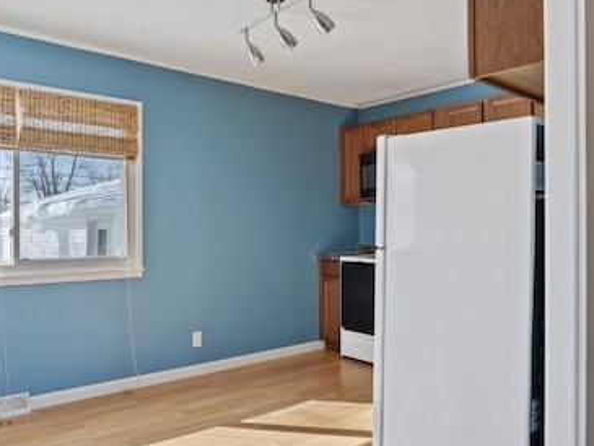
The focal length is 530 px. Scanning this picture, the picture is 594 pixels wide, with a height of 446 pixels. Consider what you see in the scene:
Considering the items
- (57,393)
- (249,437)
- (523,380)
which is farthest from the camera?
(57,393)

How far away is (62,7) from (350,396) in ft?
9.87

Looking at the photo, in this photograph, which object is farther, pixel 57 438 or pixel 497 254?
pixel 57 438

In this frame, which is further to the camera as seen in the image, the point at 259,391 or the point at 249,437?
the point at 259,391

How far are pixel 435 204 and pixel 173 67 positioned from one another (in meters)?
2.69

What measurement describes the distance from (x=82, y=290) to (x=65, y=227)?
1.47ft

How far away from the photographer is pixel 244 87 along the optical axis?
4560 mm

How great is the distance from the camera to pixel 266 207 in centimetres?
472

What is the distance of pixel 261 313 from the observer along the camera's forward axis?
465cm

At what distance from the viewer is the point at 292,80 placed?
452 cm

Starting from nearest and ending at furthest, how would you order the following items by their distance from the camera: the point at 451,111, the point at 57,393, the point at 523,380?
the point at 523,380 < the point at 57,393 < the point at 451,111

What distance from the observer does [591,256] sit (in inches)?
65.7

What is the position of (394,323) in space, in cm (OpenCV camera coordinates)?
(43, 44, 234)

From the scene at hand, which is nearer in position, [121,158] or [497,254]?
[497,254]

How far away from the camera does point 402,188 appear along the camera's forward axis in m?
2.32

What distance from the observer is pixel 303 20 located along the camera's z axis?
3.19 meters

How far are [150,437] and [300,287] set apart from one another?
2.23 metres

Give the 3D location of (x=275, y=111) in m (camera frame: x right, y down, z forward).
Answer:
(-0.19, -1.00, 4.80)

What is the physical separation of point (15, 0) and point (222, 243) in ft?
7.30

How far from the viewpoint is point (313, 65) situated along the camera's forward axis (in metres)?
4.10

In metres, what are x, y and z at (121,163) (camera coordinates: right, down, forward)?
(-1.28, -0.43, 3.90)

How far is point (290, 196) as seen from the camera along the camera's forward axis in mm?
4913

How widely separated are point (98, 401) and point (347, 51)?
2.95 m
